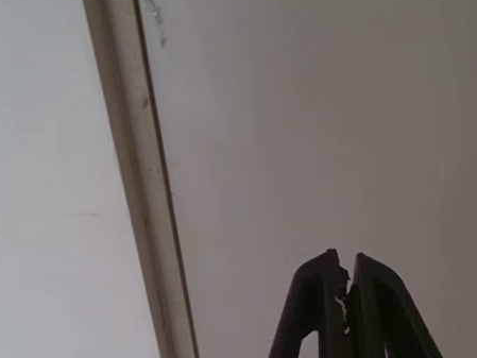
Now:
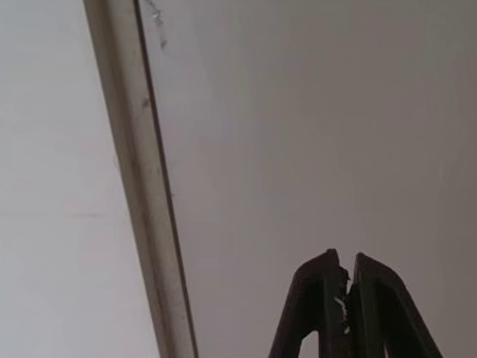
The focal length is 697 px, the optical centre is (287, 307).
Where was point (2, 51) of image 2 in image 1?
[1, 49]
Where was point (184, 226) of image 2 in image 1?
[184, 225]
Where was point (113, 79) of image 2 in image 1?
[112, 77]
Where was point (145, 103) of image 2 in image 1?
[144, 101]
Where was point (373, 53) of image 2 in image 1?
[374, 51]
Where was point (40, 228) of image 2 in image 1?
[40, 227]
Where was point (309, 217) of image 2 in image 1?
[310, 216]
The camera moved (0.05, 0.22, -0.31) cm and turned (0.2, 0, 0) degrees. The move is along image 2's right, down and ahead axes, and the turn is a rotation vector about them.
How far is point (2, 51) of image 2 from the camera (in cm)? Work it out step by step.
In image 1: (1, 49)
Lens distortion: small
Without the rotation = (1, 49) rotated by (-0.2, 0, 0) degrees = (1, 52)
Shift in x = 1 − 2 = -1 px, too small to triangulate
Depth ≈ 56.7 cm
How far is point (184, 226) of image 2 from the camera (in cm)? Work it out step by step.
In image 1: (184, 225)
Lens distortion: small
Without the rotation = (184, 225) rotated by (-0.2, 0, 0) degrees = (184, 227)
Shift in y = 227 − 226 = 1 px, too small to triangulate
Depth ≈ 70.0 cm
